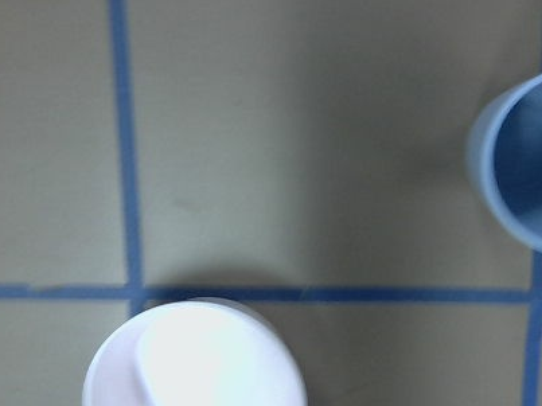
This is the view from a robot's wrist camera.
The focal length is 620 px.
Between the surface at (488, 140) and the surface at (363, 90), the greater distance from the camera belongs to the surface at (363, 90).
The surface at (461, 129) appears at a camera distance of 34.4cm.
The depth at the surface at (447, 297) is 36.0cm.
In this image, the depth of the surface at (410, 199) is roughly 35.3cm.
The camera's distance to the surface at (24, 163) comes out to 37.6cm.
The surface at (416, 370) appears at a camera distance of 36.9cm.
